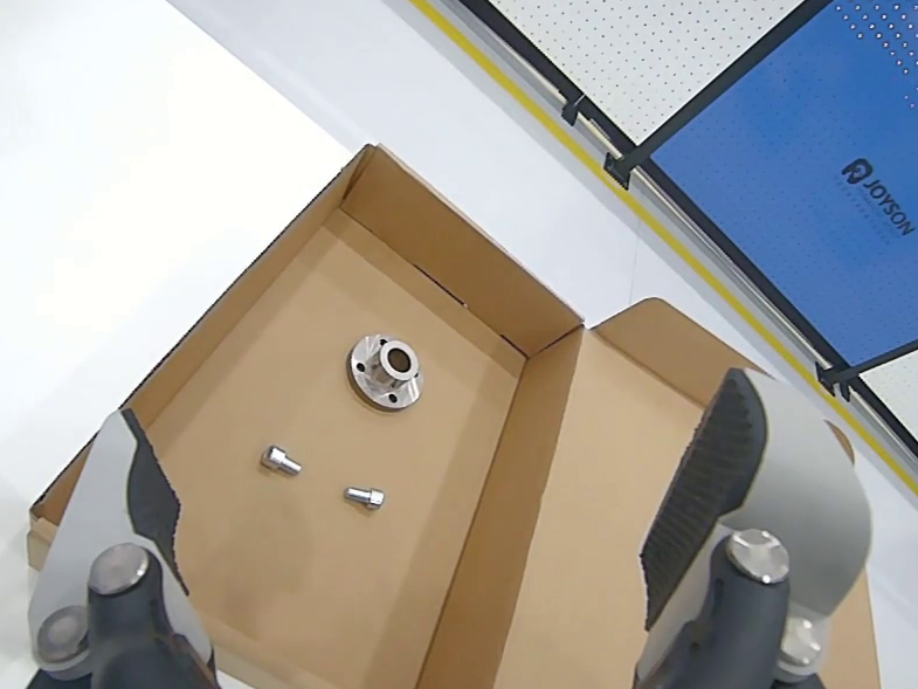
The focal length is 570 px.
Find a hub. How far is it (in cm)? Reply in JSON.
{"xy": [385, 370], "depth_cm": 35.2}
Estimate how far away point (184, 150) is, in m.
0.367
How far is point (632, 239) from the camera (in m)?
1.654
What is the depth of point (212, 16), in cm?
116.3
